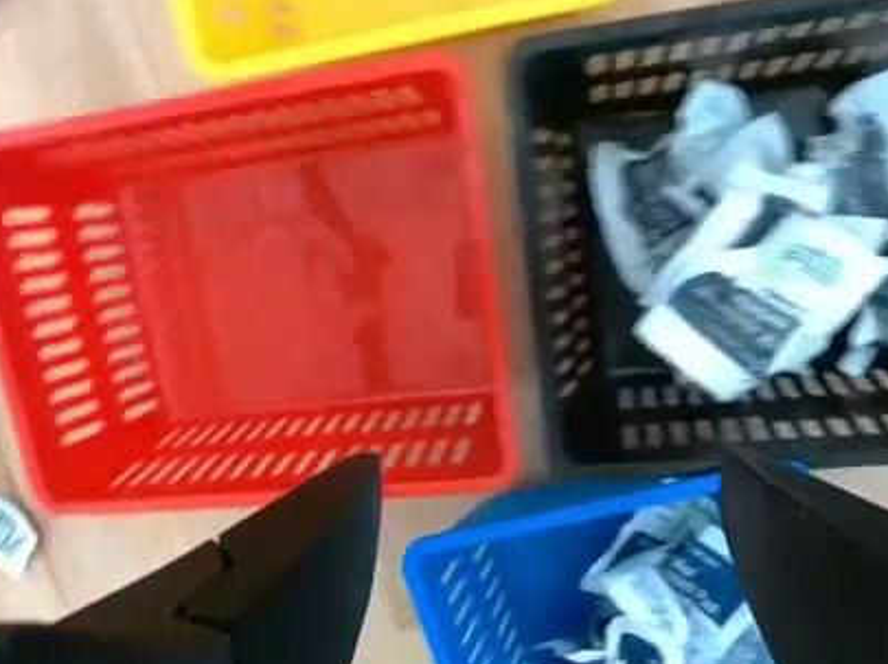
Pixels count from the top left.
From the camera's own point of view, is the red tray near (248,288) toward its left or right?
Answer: left
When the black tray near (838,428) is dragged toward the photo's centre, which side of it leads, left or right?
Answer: left
